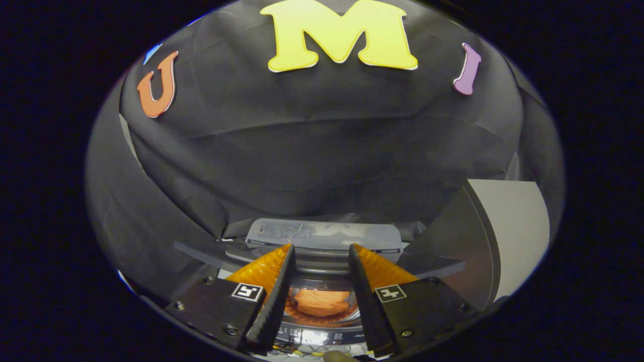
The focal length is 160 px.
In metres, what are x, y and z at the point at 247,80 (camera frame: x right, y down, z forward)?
(-0.146, -0.219, 0.211)

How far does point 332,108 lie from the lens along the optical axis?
10.34 inches

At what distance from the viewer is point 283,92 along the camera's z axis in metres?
0.240

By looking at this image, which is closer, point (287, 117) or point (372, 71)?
point (372, 71)

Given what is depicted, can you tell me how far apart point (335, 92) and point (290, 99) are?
0.082 metres

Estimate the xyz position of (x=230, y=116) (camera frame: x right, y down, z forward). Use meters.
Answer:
(-0.199, -0.158, 0.263)

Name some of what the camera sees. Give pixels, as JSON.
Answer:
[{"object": "clothes", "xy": [322, 301]}, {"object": "control panel", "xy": [322, 336]}, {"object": "flat grey ledge", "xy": [203, 254]}, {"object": "lid", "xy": [324, 235]}, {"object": "tall grey-and-white box", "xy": [503, 236]}]

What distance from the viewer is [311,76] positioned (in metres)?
0.218

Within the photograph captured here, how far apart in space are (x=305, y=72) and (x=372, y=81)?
119mm

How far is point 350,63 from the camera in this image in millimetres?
197

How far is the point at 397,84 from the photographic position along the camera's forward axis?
0.223 m

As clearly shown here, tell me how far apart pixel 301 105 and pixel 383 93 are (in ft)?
0.504

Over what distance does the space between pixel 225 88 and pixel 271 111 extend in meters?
0.123

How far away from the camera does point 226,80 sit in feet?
0.655

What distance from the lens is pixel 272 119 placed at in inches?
10.84

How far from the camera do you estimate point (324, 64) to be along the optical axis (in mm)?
200

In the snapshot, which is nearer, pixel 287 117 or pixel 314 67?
pixel 314 67
